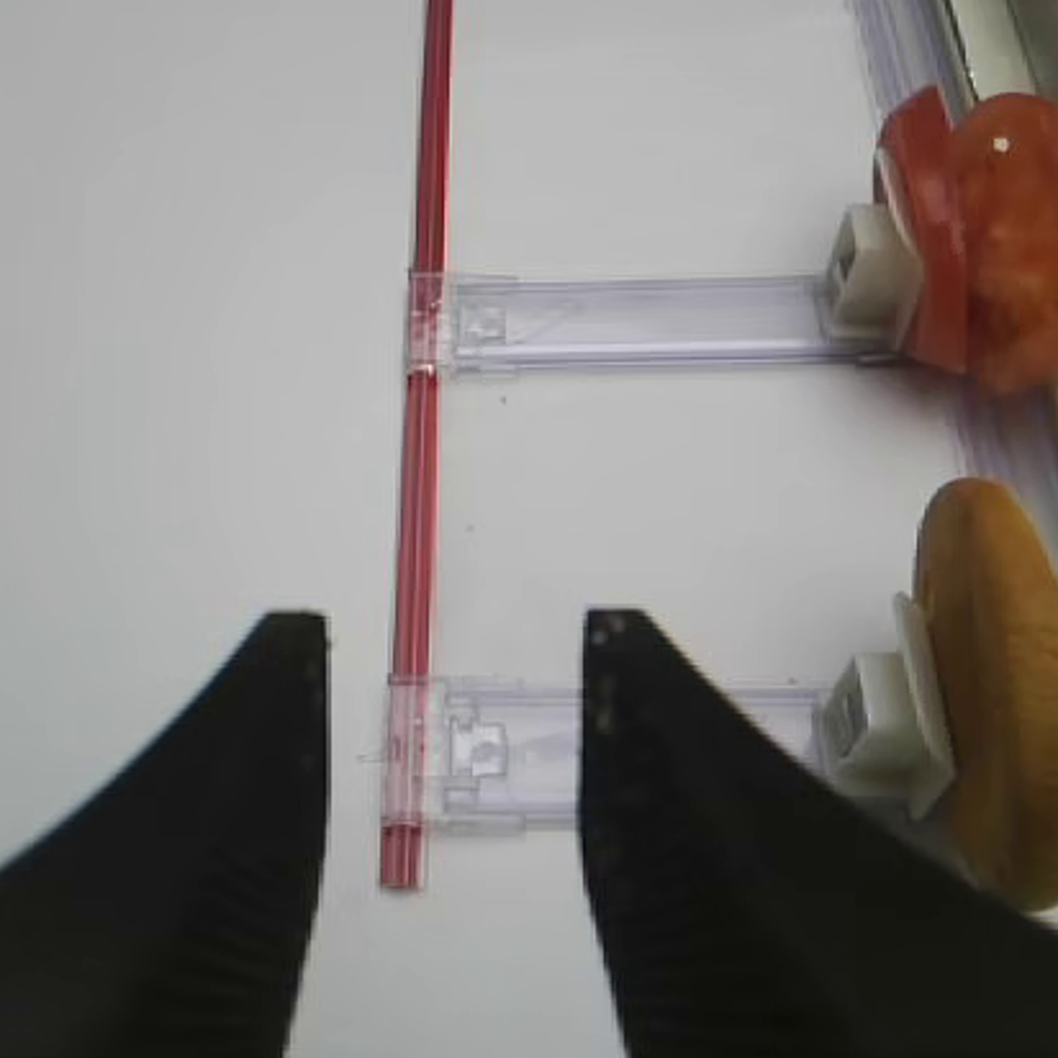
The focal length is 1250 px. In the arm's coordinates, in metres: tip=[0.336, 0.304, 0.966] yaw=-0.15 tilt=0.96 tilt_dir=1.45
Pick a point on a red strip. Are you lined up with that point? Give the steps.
Red strip: pixel (419, 494)
Where the gripper would land if it went straight down: (487, 1022)
Error right in the picture: about -0.017 m
Error up in the picture: about 0.143 m
Picture right, in the arm's axes = (cos(yaw), sin(yaw)) = (cos(-0.15), sin(-0.15)) = (0.989, -0.149)
Picture up, in the arm's axes = (-sin(yaw), cos(yaw)) = (0.149, 0.989)
Move = error right * picture right + error up * picture up = -0.017 * (0.989, -0.149) + 0.143 * (0.149, 0.989) = (0.004, 0.144) m
Target = tip + move = (0.336, 0.304) + (0.004, 0.144) = (0.340, 0.448) m
Distance to move = sqrt(0.004^2 + 0.144^2) = 0.144 m
Lined up (within 0.02 m)? 0.144 >= 0.02, so no
